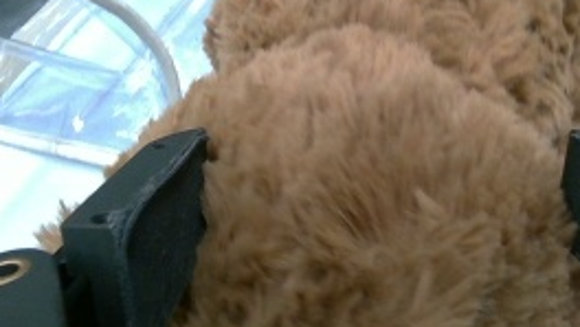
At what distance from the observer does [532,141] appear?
0.304 ft

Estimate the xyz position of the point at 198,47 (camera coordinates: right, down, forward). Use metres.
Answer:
(-0.060, -0.078, 0.323)

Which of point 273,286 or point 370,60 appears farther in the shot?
point 370,60

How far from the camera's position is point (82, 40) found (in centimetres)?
37.6

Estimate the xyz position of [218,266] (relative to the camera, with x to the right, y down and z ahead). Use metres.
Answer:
(-0.012, 0.018, 0.088)

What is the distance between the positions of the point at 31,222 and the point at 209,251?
240 millimetres

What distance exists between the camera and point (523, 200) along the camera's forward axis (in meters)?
0.087

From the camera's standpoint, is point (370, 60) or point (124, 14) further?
point (124, 14)

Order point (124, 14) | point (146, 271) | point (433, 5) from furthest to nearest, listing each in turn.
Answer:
1. point (124, 14)
2. point (433, 5)
3. point (146, 271)

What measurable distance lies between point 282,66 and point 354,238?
0.156 ft

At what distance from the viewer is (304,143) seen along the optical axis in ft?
0.304

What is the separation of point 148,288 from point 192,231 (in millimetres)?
16

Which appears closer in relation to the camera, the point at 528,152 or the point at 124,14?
the point at 528,152

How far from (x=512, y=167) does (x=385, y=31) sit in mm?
54

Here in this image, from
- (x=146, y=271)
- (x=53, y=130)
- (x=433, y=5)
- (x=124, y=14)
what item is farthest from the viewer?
(x=53, y=130)

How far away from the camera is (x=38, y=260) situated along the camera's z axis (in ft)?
0.221

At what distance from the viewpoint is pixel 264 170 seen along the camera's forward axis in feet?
0.300

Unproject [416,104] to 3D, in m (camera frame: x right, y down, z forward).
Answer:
(0.025, -0.012, 0.092)

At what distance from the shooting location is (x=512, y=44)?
4.55 inches

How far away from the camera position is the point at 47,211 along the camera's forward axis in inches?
11.43

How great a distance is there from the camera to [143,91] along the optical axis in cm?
31.8
